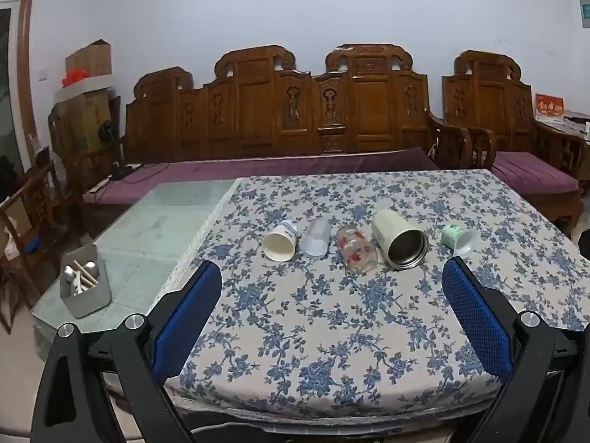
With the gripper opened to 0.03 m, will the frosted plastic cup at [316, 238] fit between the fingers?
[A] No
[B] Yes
[A] No
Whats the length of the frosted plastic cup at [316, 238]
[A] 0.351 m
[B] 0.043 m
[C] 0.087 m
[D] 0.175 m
[C] 0.087 m
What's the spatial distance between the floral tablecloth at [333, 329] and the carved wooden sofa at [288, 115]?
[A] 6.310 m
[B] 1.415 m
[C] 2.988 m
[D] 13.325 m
[B] 1.415 m
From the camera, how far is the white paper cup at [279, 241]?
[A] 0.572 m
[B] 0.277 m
[A] 0.572 m
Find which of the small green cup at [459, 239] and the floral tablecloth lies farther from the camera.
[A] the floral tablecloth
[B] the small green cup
[B] the small green cup
